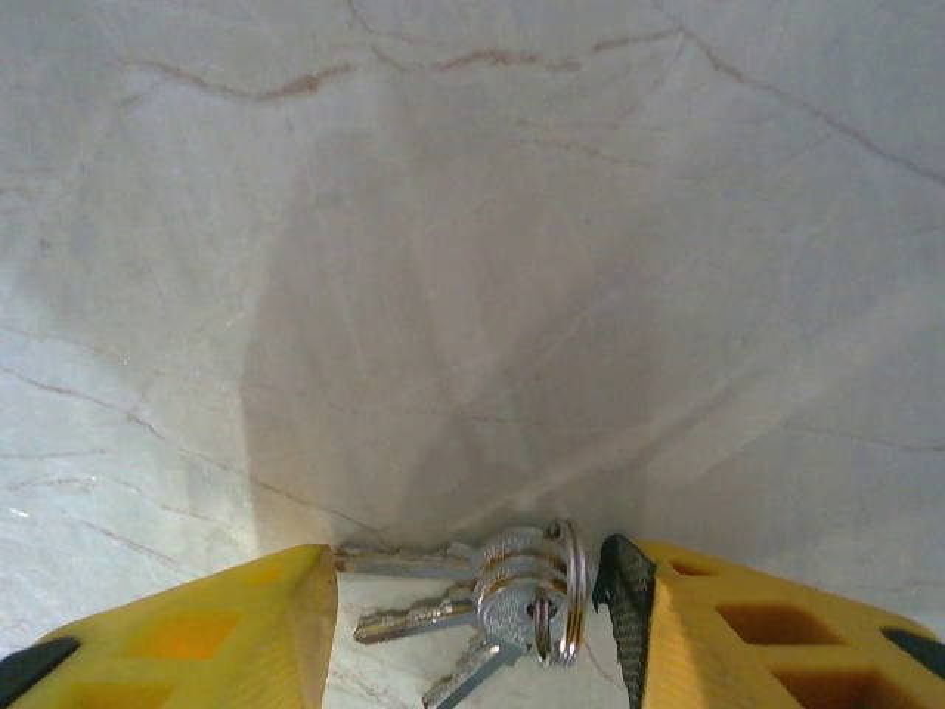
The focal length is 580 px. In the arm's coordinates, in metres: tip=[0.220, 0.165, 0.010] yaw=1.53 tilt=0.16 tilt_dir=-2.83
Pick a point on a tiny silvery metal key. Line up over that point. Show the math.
Tiny silvery metal key: pixel (520, 591)
Where the gripper would land: (474, 575)
Error right in the image ≈ 0.007 m
Error up in the image ≈ 0.000 m
Image right, in the arm's axes = (cos(yaw), sin(yaw)) = (cos(1.53), sin(1.53)) = (0.041, 0.999)
Image up, in the arm's axes = (-sin(yaw), cos(yaw)) = (-0.999, 0.041)
Move = error right × image right + error up × image up = 0.007 × (0.041, 0.999) + 0.000 × (-0.999, 0.041) = (0.000, 0.007) m
Goal = tip + move = (0.220, 0.165) + (0.000, 0.007) = (0.220, 0.172) m
Length of the move = √(0.000² + 0.007²) = 0.007 m
Lined up to begin with (within 0.02 m)? 0.007 < 0.02, so yes
